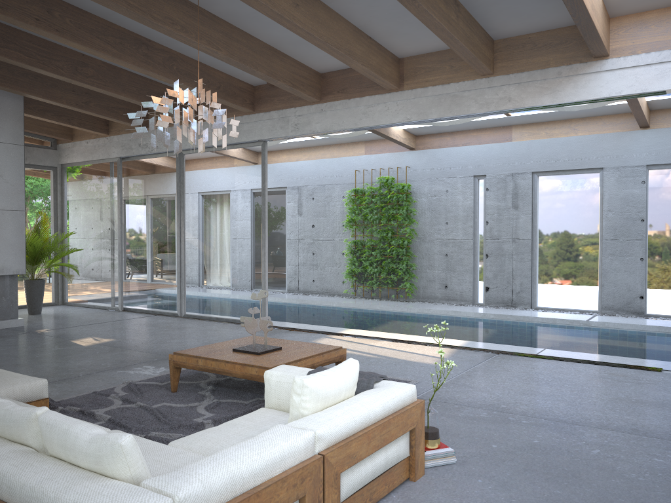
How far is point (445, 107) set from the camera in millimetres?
6825

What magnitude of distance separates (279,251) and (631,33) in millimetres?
9410

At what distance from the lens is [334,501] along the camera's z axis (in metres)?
2.47

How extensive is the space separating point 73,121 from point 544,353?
8195 mm

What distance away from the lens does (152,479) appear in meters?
1.92

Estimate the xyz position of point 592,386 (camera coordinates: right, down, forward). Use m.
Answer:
(2.28, 1.19, 5.15)

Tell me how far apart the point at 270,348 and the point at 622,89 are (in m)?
4.28

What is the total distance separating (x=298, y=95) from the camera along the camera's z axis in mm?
7545

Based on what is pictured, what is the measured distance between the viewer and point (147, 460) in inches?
104

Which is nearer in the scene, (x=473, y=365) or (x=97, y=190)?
(x=473, y=365)

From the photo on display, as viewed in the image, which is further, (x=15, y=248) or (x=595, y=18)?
(x=15, y=248)

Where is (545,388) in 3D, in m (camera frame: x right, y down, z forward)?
(1.84, 1.20, 5.08)

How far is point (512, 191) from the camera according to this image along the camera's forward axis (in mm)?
10664

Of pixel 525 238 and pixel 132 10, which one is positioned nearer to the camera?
pixel 132 10

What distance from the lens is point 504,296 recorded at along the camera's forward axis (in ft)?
35.4

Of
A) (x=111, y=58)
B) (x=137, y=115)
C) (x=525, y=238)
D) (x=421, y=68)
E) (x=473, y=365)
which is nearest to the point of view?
(x=137, y=115)

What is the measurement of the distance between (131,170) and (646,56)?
8.09 meters

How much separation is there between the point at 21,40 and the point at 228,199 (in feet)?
11.2

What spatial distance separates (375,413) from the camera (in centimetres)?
281

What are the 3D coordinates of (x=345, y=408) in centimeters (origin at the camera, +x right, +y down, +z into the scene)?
(5, 73, 272)

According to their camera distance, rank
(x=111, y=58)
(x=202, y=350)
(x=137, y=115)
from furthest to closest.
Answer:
(x=111, y=58) → (x=202, y=350) → (x=137, y=115)

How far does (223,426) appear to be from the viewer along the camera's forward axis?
10.2 feet

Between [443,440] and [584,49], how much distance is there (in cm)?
436
